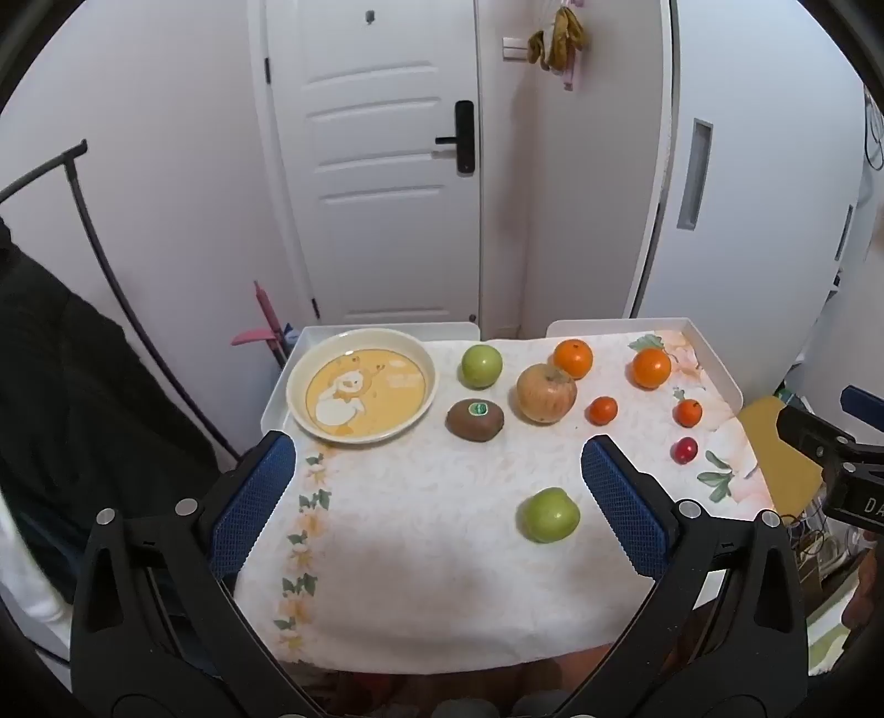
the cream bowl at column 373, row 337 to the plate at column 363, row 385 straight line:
0.080 meters.
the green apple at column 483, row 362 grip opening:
0.053 meters.
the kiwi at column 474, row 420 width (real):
0.065 meters.
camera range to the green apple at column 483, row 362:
0.420 meters.
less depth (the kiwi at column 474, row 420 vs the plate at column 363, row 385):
The kiwi.
